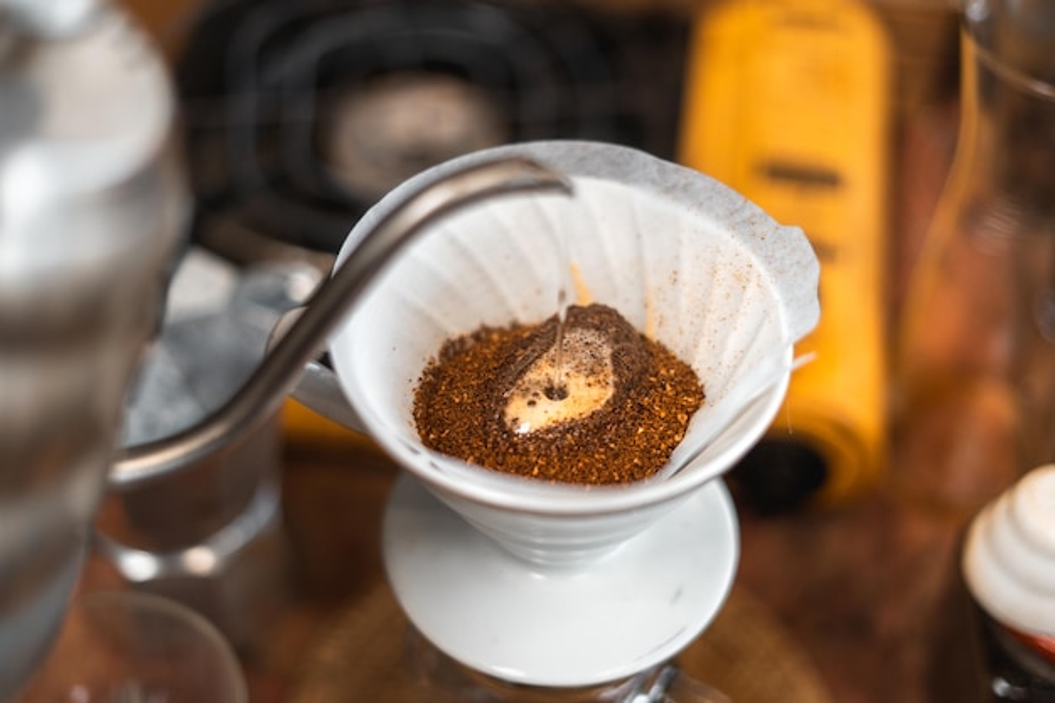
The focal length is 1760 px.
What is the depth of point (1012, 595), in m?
0.494
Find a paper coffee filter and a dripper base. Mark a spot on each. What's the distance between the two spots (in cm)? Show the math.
Paper coffee filter: at (599, 260), depth ≈ 45.5 cm
Dripper base: at (562, 601), depth ≈ 45.9 cm
Difference across the image ≈ 8.9 cm
Depth difference = 45.9 − 45.5 = 0.4 cm
Straight-line distance = √(difference across the image² + depth difference²) = √(8.9² + 0.4²) = 8.9 cm
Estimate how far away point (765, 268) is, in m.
0.430
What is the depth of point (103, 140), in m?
0.337
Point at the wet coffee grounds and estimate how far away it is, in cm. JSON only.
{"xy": [562, 444], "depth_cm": 42.4}
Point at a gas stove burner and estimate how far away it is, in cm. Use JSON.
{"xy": [405, 128], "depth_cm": 75.7}
